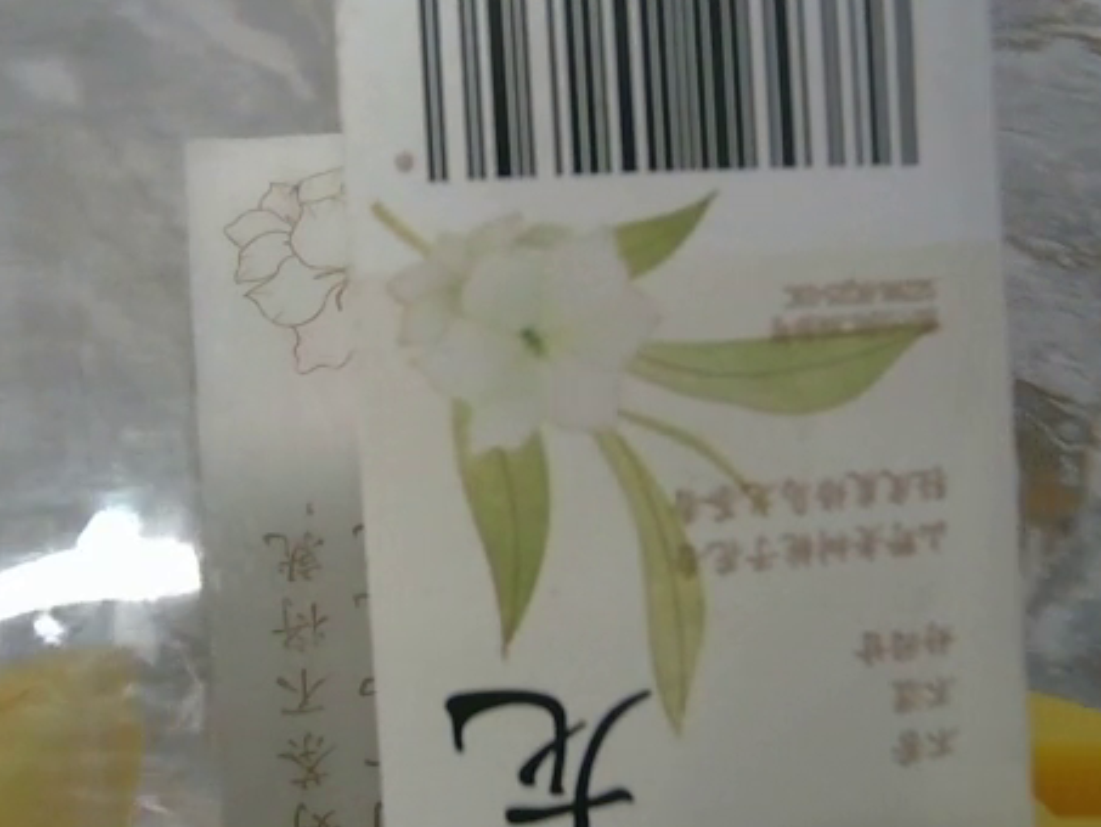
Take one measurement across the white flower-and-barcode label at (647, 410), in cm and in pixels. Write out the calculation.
Physical span ≈ 3.7 cm
Opposite edges: (361, 425), (1006, 392)
Apparent span = √((1006 - 361)² + (425 - 392)²) = 646 px
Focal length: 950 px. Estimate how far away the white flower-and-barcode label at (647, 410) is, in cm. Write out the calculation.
Depth = focal length × physical span / apparent span = 950 × 3.7 / 646 = 5.4 cm
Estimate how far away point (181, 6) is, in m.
0.295
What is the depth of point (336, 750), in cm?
7.2
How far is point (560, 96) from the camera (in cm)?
5.3
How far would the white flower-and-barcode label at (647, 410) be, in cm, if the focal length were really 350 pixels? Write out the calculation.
Depth = focal length × physical span / apparent span = 350 × 3.7 / 646 = 2.0 cm
